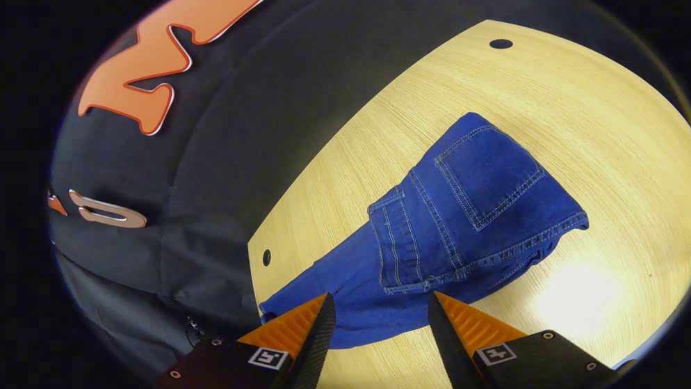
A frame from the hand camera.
From where this photo was taken, how far away is pixel 289,227? In mm, please. Answer: 547
Tell me the distance from the camera to pixel 522,316. In mm, please. Answer: 137
Please compute the straight-line distance between pixel 289,227 and pixel 379,267. In mm, please. Answer: 323
Pixel 534,298 — depth? In mm, please. Answer: 137
